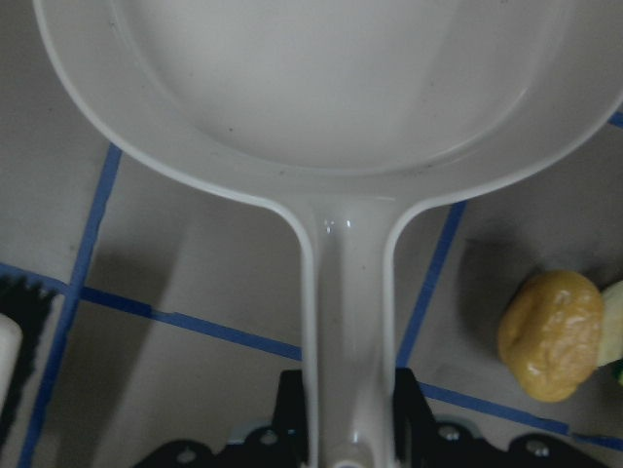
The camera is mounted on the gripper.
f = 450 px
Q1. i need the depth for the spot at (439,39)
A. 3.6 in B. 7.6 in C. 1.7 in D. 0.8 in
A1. B

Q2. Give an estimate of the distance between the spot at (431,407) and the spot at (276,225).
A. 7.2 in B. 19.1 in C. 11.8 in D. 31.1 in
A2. A

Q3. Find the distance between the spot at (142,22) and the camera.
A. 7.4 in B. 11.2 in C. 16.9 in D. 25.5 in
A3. A

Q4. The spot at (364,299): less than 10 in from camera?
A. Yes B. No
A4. A

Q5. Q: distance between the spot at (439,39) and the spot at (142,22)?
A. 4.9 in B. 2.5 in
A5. A

